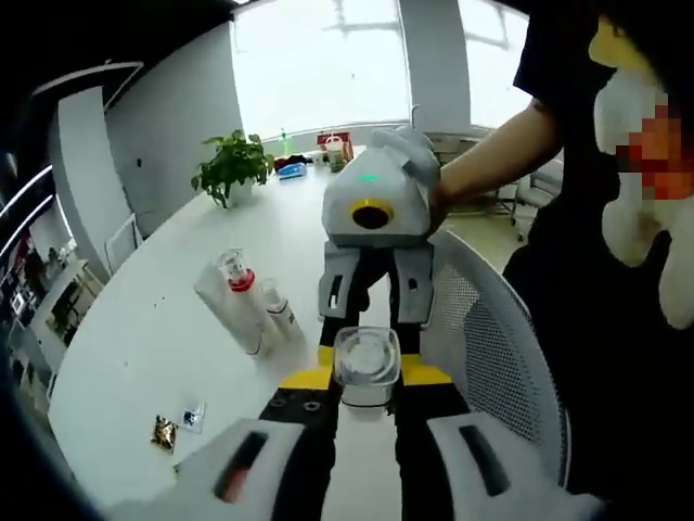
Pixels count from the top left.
distance from the potted plant seen at <231, 163> to the spot at pixel <452, 238> = 0.895 m
the small bottle seen at <279, 307> depth from viewpoint = 0.309 m
depth reading for the potted plant seen at <231, 163> = 0.798 m
closest to lens, the spot at pixel <342, 457> or the spot at pixel <282, 430> = the spot at pixel <282, 430>
the spot at pixel <452, 238> vs the spot at pixel <500, 224> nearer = the spot at pixel <452, 238>
farther from lens, the spot at pixel <432, 140> or the white tube seen at <233, 303> = the spot at pixel <432, 140>
